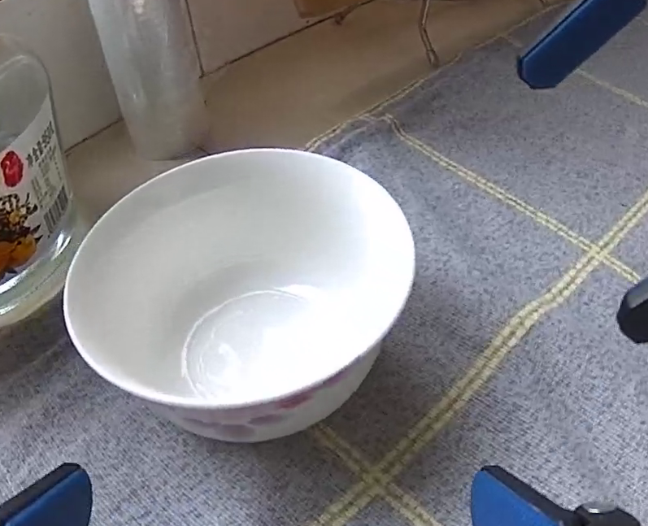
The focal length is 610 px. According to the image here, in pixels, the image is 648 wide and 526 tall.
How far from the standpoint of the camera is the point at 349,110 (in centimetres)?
37.8

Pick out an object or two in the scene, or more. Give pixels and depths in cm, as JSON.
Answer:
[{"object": "grey checked cloth", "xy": [533, 237], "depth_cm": 29.2}, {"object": "white bowl", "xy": [238, 286], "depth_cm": 24.8}]

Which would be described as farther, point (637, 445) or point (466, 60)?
point (466, 60)

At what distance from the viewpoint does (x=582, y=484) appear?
20.2 cm

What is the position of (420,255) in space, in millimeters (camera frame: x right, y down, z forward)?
(46, -4, 286)

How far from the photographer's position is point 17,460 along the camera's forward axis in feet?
0.733

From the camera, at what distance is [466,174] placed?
1.073 ft

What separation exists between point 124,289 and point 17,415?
85 mm

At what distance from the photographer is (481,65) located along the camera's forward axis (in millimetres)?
411

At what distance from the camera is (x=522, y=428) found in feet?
0.725

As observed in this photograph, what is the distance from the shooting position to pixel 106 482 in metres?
0.215

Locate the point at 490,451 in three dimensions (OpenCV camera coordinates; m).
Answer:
(0.064, 0.070, 0.216)

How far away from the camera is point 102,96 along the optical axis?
1.157 ft

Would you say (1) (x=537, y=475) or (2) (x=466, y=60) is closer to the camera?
(1) (x=537, y=475)

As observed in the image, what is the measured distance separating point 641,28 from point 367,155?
32.9 cm

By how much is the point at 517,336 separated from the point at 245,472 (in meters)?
0.127

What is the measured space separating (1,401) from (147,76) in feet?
0.598

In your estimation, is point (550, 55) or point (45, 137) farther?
point (45, 137)
